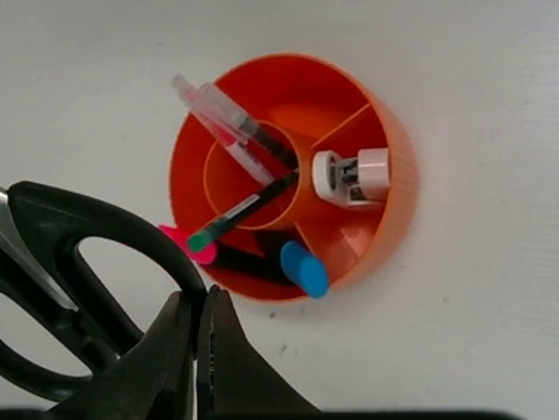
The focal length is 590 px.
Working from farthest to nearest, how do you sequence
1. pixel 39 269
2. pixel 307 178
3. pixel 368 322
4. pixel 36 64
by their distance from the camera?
pixel 36 64 → pixel 368 322 → pixel 307 178 → pixel 39 269

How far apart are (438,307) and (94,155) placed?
1.081 ft

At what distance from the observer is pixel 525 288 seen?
0.38m

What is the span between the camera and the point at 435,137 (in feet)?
1.34

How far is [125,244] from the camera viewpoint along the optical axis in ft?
0.43

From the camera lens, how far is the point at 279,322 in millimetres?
449

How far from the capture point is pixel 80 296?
136 millimetres

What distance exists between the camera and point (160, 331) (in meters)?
0.11

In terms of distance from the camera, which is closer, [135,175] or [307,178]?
[307,178]

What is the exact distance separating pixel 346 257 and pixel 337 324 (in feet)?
0.24

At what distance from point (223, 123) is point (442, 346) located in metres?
0.21

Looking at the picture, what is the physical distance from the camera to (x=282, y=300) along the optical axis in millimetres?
349

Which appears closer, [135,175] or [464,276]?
[464,276]

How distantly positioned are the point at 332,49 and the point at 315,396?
25.7cm

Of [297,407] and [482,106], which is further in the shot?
[482,106]

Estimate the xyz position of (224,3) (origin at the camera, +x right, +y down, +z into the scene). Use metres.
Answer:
(-0.045, -0.168, 0.481)

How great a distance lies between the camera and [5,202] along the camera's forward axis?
0.12 meters

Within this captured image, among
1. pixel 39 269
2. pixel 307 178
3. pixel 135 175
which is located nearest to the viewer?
pixel 39 269

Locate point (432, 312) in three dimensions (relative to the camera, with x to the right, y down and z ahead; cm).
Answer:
(10.2, 6.9, 40.4)

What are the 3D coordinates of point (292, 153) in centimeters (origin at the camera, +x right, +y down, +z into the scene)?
(0.7, -3.2, 34.3)

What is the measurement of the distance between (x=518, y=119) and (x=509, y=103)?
0.01 metres

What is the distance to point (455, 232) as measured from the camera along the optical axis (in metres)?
0.40

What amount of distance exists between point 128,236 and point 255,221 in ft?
0.69
